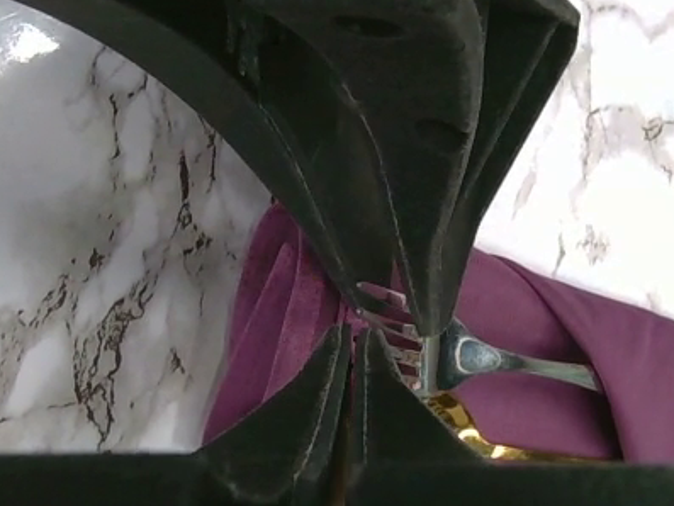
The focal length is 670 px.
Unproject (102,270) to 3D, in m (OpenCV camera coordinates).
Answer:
(-0.062, 0.005, 0.183)

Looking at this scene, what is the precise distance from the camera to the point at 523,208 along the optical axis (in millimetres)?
246

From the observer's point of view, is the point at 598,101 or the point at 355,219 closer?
the point at 355,219

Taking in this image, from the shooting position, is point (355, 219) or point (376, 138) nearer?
point (376, 138)

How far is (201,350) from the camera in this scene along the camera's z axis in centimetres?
19.4

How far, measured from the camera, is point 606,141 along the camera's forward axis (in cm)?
26.5

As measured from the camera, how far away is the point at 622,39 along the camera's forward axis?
26.8 centimetres

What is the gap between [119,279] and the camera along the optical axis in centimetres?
18.5

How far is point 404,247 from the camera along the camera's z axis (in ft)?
0.43

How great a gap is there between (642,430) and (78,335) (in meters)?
0.20

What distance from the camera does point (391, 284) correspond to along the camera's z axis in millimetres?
180

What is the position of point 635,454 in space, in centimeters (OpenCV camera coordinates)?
(10.9, 7.4, 23.4)

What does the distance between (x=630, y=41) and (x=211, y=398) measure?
220 millimetres

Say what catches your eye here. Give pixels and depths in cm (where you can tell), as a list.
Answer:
- gold spoon (479,438)
- silver fork (513,360): 20.9 cm

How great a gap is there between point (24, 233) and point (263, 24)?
10.0 centimetres

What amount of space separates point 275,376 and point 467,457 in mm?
92

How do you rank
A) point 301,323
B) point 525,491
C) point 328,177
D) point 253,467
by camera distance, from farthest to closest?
point 301,323 > point 328,177 > point 253,467 > point 525,491

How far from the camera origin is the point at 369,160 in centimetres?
15.7
